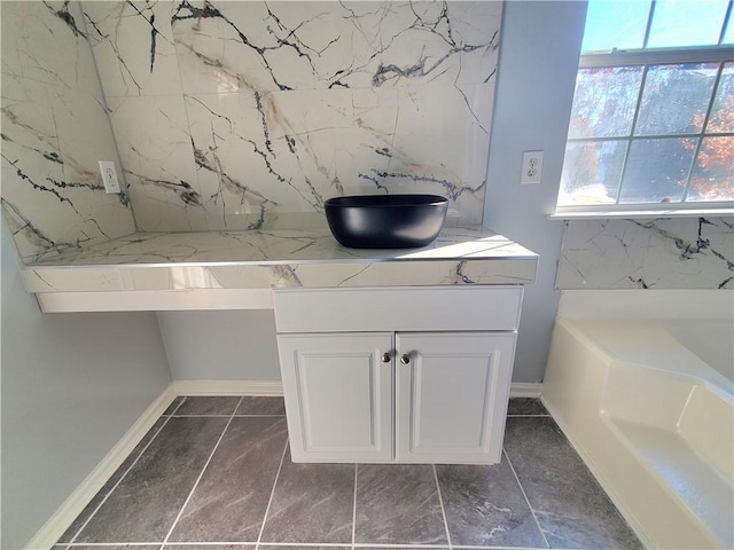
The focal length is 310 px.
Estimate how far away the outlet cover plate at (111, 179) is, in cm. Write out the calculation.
Edges: (106, 160), (113, 194)
Actual size: about 13.4 cm
Size in the image = sqrt((113 - 106)^2 + (194 - 160)^2) = 35 px
Distance = focal length * actual size / size in the image = 310 * 13.4 / 35 = 118.7 cm
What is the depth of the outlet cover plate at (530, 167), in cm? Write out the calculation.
Edges: (533, 151), (530, 184)
Actual size: about 13.0 cm
Size in the image = sqrt((533 - 530)^2 + (184 - 151)^2) = 33 px
Distance = focal length * actual size / size in the image = 310 * 13.0 / 33 = 122.1 cm
